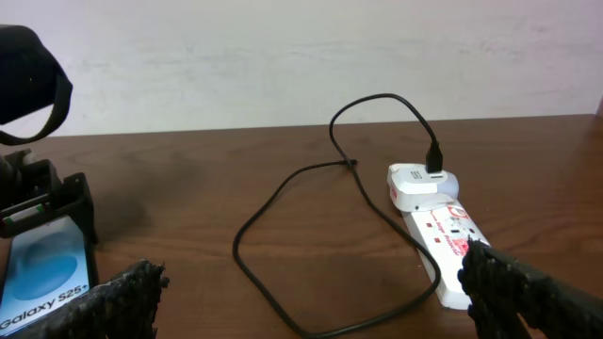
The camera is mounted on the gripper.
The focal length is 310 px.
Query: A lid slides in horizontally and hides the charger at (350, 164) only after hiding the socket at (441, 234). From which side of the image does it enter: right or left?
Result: right
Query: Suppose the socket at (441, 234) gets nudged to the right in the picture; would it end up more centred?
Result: no
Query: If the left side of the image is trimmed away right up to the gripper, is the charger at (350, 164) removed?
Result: no
